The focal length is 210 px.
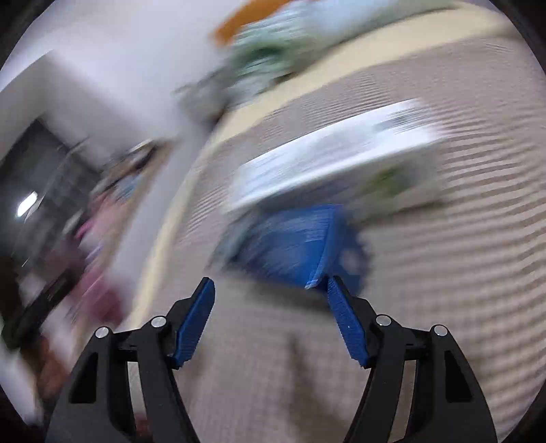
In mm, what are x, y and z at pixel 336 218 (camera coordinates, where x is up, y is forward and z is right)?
(6, 125, 40)

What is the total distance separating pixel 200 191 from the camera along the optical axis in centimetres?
50.9

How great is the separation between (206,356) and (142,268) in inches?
44.86

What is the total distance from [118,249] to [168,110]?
1127mm

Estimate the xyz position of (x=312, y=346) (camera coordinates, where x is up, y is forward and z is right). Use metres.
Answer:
(-0.095, 0.147, 0.033)

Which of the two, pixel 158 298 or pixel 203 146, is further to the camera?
pixel 203 146

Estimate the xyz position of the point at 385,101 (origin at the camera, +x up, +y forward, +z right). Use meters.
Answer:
(0.193, 0.242, 0.172)

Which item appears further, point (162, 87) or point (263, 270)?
point (162, 87)

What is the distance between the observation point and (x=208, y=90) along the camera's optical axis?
1403mm

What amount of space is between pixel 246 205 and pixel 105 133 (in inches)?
71.66

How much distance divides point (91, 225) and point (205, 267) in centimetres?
127.6

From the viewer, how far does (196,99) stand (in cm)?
134.7

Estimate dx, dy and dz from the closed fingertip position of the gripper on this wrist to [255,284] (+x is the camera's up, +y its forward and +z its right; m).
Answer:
(-0.025, 0.098, -0.019)

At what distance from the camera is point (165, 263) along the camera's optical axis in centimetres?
44.6

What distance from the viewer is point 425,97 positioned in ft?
0.626

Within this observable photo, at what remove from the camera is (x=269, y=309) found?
19.6 cm

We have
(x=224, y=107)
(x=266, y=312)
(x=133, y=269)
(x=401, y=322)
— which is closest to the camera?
(x=401, y=322)

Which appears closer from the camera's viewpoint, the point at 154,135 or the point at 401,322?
the point at 401,322

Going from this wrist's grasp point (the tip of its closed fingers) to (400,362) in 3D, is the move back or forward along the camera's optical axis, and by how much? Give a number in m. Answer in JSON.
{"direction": "back", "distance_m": 0.080}

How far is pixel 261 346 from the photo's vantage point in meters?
0.177

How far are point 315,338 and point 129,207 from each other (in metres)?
1.318

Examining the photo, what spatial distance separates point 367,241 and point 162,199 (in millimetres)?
1386

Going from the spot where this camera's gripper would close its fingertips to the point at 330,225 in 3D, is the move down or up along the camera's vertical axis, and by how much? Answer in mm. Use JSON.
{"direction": "up", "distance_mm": 38}

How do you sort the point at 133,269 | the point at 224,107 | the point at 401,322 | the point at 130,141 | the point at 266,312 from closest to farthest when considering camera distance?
the point at 401,322 < the point at 266,312 < the point at 133,269 < the point at 130,141 < the point at 224,107

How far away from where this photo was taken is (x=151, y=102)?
123.9 cm

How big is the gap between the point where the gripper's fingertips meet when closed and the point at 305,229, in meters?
0.041

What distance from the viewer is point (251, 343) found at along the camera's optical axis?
0.186 meters
